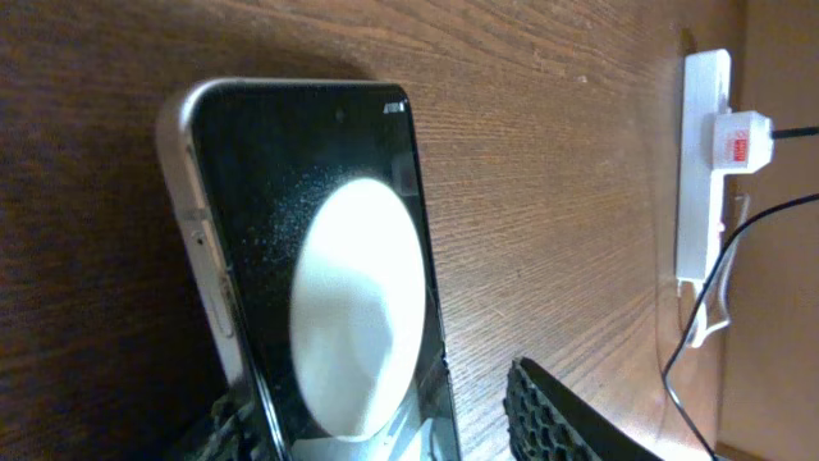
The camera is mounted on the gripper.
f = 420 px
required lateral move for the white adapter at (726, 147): right
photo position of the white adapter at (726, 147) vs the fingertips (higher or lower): higher
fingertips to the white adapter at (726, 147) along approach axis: 26.3 centimetres
